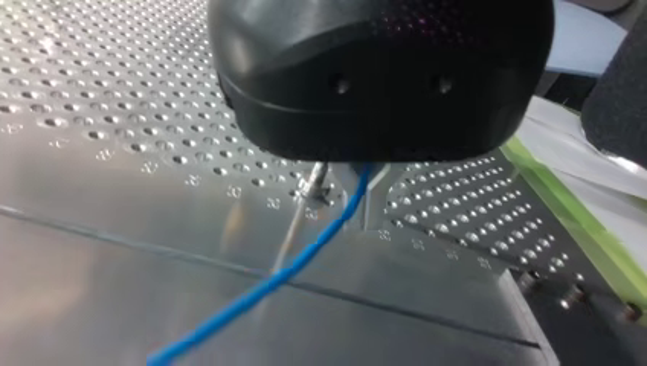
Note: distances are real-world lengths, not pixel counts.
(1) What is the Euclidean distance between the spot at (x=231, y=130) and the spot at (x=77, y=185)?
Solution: Approximately 10.7 cm
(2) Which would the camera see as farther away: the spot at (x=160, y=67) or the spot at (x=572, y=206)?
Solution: The spot at (x=572, y=206)
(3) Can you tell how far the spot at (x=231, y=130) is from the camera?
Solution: Approximately 28.0 cm
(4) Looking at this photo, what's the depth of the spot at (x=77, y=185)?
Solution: Approximately 18.9 cm
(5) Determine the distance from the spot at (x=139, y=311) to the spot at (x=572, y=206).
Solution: Approximately 35.6 cm
